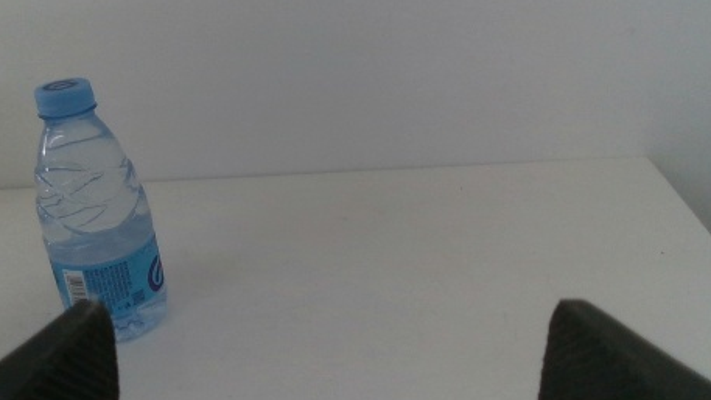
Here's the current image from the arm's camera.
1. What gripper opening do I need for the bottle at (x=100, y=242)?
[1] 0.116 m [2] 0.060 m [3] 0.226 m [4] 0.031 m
2
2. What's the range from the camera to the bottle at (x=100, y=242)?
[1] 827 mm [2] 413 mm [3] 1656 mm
2
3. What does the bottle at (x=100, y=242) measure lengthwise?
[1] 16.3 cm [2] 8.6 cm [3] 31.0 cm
1
